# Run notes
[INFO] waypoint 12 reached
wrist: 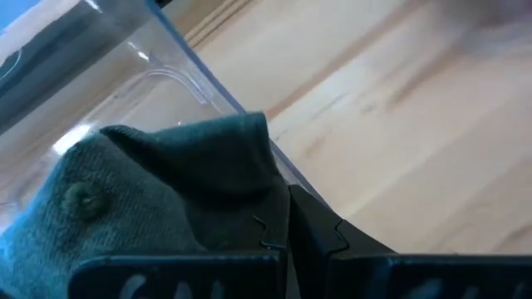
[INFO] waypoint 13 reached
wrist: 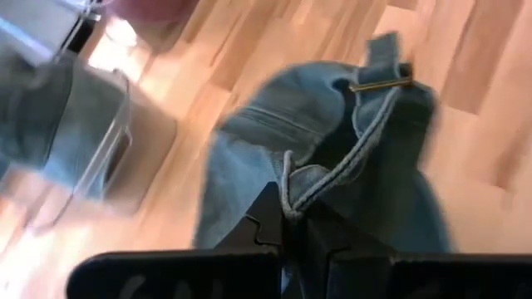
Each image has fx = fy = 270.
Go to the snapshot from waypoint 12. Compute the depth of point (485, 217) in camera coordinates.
20.0 cm
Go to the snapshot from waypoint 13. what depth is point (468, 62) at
29.2 cm
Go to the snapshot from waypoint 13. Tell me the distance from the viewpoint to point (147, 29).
38.3 cm
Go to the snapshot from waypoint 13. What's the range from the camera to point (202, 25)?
38.6 cm
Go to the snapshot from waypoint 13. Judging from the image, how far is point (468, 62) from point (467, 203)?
15.4 cm
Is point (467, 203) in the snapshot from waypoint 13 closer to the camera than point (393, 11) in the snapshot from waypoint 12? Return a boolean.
false
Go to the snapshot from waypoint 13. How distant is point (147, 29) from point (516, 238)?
49.6 cm
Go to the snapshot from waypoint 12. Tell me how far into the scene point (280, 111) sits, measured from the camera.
17.7 cm
